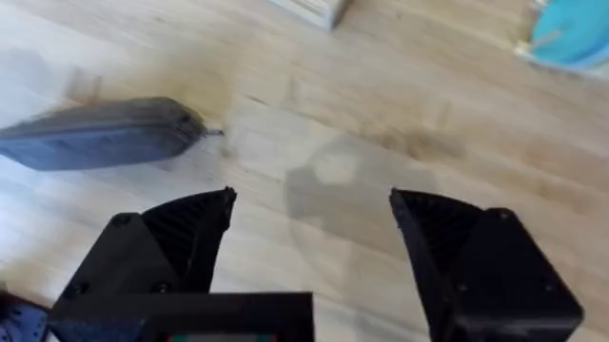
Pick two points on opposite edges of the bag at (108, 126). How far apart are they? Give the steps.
Actual size ≈ 8.2 cm
Endpoints: (105, 102), (113, 166)
Apparent size = √((113 - 105)² + (166 - 102)²) = 64 px
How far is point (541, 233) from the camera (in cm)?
47.3
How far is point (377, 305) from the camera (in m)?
0.480
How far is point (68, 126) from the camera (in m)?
0.389
